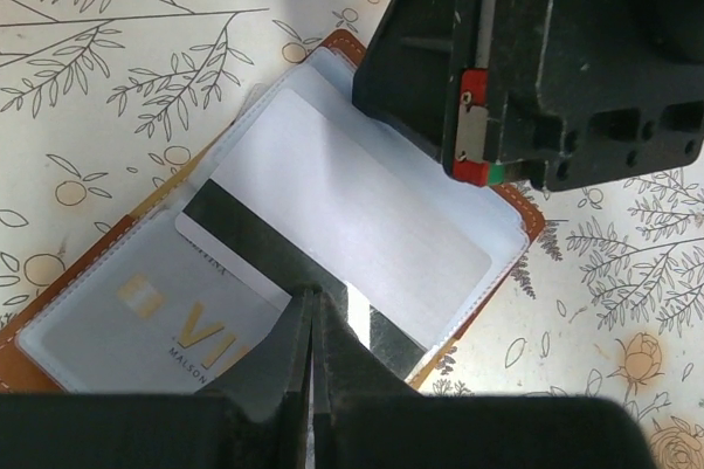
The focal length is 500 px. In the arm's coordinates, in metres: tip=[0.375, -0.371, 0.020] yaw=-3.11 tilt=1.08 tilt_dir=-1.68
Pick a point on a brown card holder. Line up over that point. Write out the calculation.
Brown card holder: pixel (4, 369)
Spot straight below the gripper: (304, 305)
Error right in the image ≈ -0.083 m
Error up in the image ≈ -0.019 m
Image right, in the arm's axes = (cos(yaw), sin(yaw)) = (cos(-3.11), sin(-3.11)) = (-1.000, -0.032)
Image up, in the arm's axes = (-sin(yaw), cos(yaw)) = (0.032, -1.000)
Move = error right × image right + error up × image up = -0.083 × (-1.000, -0.032) + (-0.019) × (0.032, -1.000) = (0.082, 0.022) m
Goal = tip + move = (0.375, -0.371) + (0.082, 0.022) = (0.457, -0.349) m
Distance to move = √(0.082² + 0.022²) = 0.085 m
Lined up before the move (within 0.02 m)? 0.085 ≥ 0.02, so no
